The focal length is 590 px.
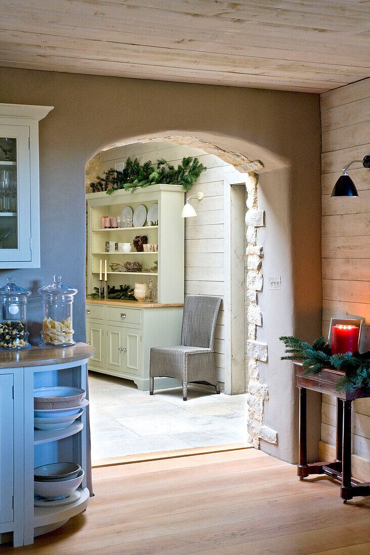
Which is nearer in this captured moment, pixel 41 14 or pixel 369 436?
pixel 41 14

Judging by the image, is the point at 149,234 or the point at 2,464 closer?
the point at 2,464

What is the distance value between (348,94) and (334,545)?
265cm

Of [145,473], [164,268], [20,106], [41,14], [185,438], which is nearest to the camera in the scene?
[41,14]

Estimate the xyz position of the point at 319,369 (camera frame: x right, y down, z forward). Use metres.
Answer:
(0.77, 0.53, 3.38)

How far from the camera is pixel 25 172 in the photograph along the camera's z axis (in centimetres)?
315

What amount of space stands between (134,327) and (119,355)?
1.61 ft

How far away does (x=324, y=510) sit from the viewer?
3203 mm

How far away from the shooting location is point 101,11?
8.23 feet

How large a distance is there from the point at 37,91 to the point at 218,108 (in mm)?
1141

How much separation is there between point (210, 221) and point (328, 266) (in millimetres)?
2521

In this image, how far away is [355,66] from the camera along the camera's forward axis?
334 centimetres

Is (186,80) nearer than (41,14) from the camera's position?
No

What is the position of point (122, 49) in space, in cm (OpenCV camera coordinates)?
(-32, -117, 302)

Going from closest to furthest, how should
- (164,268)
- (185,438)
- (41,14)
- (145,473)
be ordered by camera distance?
(41,14)
(145,473)
(185,438)
(164,268)

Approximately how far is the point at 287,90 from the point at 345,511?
263cm

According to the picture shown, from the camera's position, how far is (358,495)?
10.9ft

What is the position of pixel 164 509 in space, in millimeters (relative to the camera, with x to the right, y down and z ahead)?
(-111, 1264, 3199)

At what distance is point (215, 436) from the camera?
4.64m

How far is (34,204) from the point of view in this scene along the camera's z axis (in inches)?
125

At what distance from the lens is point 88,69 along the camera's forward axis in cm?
339

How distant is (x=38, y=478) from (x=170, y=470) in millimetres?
1107

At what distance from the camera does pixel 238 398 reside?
5992 millimetres
